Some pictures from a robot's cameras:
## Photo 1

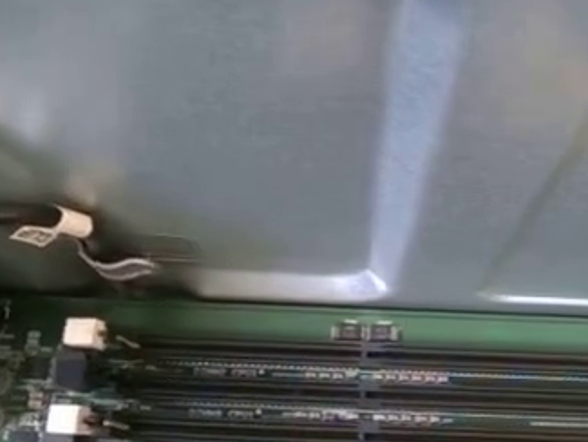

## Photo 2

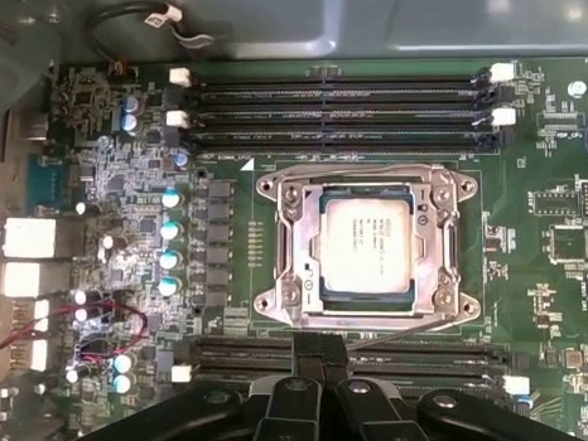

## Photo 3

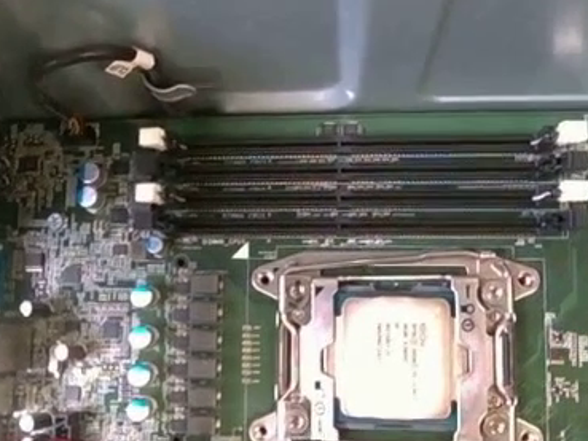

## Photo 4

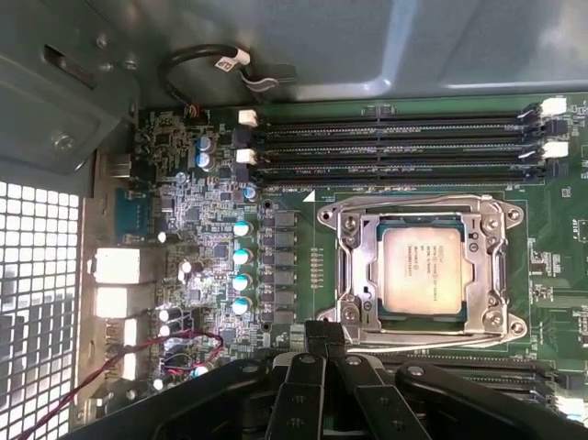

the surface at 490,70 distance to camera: 16.4 cm.
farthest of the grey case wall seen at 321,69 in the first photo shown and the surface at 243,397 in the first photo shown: The surface at 243,397 in the first photo shown.
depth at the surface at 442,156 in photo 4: 18.5 cm.
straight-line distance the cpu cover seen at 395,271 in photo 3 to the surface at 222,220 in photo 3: 6.7 cm.
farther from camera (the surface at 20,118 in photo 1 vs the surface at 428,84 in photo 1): The surface at 20,118 in photo 1.
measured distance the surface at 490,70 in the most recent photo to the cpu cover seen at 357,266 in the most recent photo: 11.0 cm.
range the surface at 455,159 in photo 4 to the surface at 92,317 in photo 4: 20.0 cm.
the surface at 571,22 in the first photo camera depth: 7.8 cm.
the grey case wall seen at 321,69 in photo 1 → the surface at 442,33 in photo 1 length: 1.9 cm.
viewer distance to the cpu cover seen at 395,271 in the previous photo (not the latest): 22.7 cm.
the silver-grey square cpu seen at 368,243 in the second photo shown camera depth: 22.6 cm.
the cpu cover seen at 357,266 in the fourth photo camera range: 18.4 cm.
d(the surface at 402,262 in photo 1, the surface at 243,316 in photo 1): 5.0 cm.
